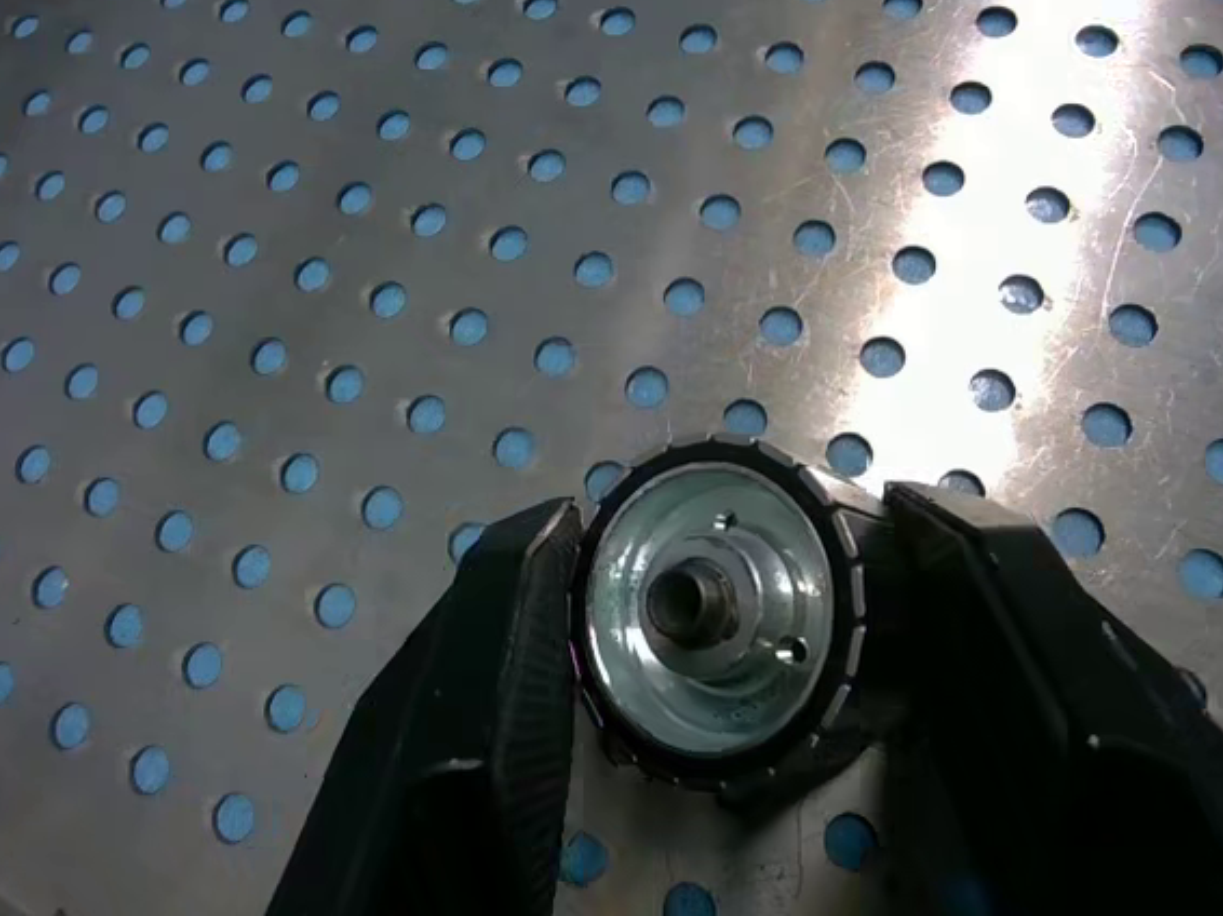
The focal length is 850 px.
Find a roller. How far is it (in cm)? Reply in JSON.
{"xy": [711, 623], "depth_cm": 9.2}
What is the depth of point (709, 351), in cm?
12.2
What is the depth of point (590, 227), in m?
0.133
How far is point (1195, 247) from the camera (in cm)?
11.6
